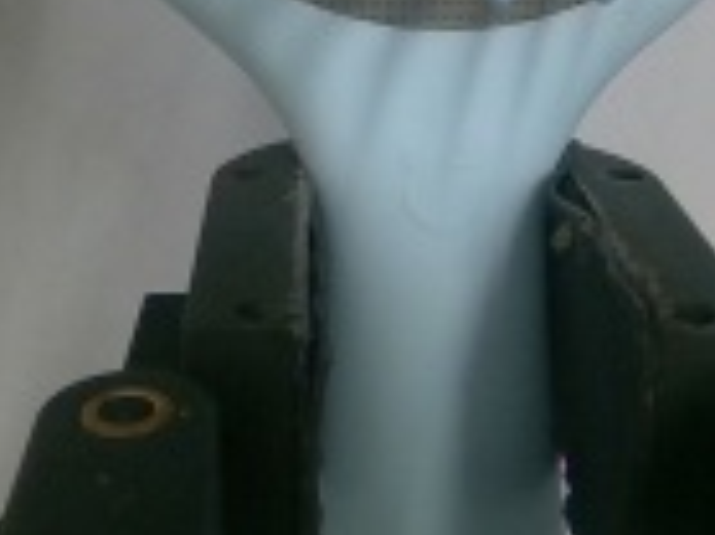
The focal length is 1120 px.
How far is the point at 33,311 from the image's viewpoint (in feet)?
0.493

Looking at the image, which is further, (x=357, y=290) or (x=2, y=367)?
(x=2, y=367)

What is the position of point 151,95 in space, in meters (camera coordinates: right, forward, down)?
(-0.028, 0.151, -0.024)

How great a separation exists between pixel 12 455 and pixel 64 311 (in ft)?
0.066

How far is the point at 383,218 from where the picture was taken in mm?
89

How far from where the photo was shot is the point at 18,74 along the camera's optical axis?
0.497 feet

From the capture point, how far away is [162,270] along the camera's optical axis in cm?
15.0

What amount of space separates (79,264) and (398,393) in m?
0.075

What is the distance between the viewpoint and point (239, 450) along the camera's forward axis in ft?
0.241

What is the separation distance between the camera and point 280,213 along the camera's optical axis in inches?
3.44

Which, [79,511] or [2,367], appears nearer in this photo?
[79,511]

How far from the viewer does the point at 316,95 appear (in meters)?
0.086

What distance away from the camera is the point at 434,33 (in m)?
0.085

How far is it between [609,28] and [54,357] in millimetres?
92

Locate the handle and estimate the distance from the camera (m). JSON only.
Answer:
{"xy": [434, 321], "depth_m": 0.089}

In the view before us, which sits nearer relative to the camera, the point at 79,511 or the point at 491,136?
the point at 79,511

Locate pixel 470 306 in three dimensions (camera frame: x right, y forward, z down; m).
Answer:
(0.009, 0.090, 0.003)
